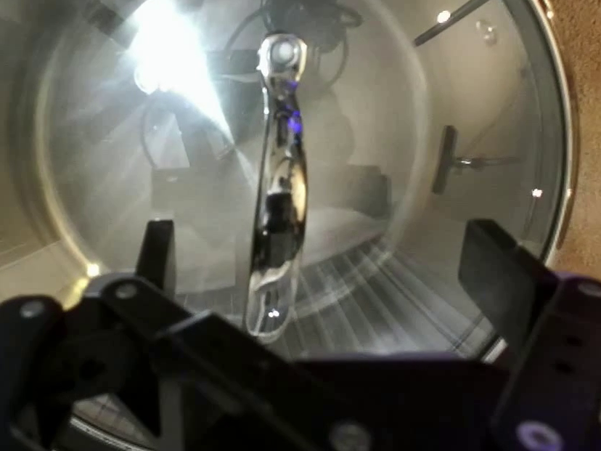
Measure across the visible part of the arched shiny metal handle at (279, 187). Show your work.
Physical size: about 1.5 cm
Opposite edges: (257, 186), (308, 189)
Size in pixels = sqrt((308 - 257)^2 + (189 - 186)^2) = 51 px
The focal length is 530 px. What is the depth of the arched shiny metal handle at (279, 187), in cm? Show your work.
Depth = focal length * physical size / size in pixels = 530 * 1.5 / 51 = 15.6 cm
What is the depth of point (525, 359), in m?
0.088
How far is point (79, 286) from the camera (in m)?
0.309
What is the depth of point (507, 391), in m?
0.077
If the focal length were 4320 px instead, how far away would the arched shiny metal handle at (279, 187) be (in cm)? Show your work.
Depth = focal length * physical size / size in pixels = 4320 * 1.5 / 51 = 127.1 cm
